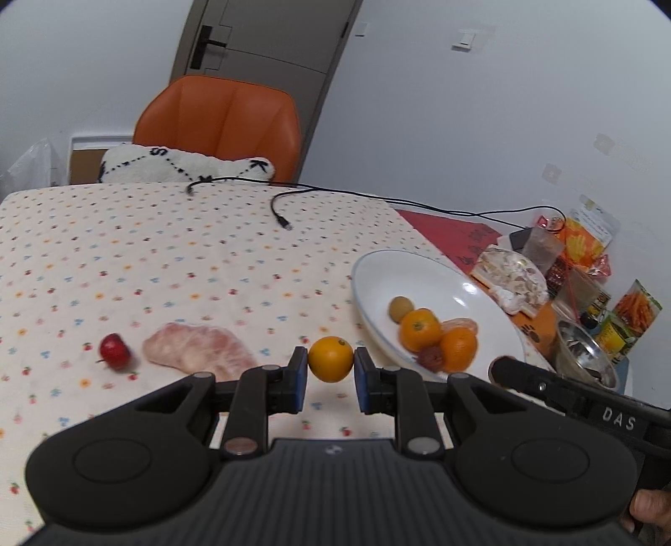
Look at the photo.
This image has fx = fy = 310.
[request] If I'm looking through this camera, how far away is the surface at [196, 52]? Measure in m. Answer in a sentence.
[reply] From the lens, the surface at [196, 52] is about 1.087 m away.
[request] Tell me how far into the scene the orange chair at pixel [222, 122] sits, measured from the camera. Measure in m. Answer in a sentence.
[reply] The camera depth at the orange chair at pixel [222, 122] is 0.764 m.
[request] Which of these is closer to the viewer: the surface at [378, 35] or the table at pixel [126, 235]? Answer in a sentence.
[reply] Looking at the surface at [378, 35] and the table at pixel [126, 235], what sits nearer the lens is the table at pixel [126, 235].
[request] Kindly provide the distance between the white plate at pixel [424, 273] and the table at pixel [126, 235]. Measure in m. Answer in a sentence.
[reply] The straight-line distance between the white plate at pixel [424, 273] and the table at pixel [126, 235] is 0.349 m.
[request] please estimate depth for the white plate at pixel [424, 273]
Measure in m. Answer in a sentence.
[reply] Relative to the camera, the white plate at pixel [424, 273] sits at a depth of 0.370 m.
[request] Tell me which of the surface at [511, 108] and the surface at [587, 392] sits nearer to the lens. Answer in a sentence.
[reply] Of the surface at [511, 108] and the surface at [587, 392], the shallower in depth is the surface at [587, 392].
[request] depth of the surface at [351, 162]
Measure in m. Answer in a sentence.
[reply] The surface at [351, 162] has a depth from the camera of 1.451 m.
